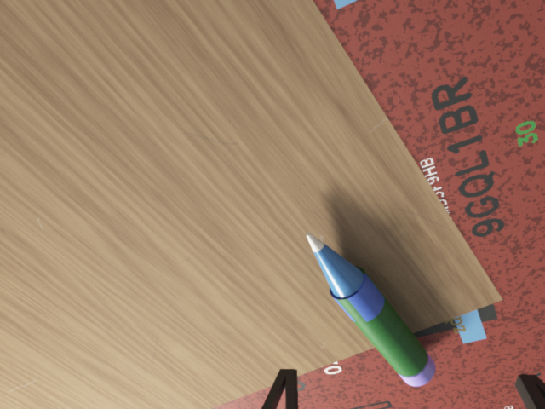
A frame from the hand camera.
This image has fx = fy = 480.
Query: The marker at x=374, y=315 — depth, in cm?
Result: Estimated at 18.0 centimeters.
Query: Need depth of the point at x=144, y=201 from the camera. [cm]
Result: It's 17.3 centimeters away.
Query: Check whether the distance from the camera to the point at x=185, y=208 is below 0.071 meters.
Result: No.
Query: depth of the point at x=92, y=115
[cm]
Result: About 15.4 centimeters from the camera.
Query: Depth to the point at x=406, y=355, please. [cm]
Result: Roughly 19.3 centimeters.
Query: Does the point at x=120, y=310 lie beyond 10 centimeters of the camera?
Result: Yes.
